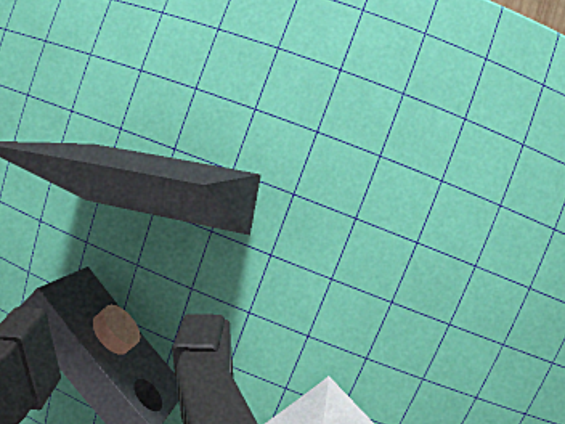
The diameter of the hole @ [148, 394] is 19 mm.
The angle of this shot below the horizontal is 80 deg.
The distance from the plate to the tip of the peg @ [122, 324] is 9 mm.
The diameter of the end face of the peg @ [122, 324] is 25 mm.
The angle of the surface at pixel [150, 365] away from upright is 0 deg.
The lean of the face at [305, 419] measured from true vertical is 0 deg.
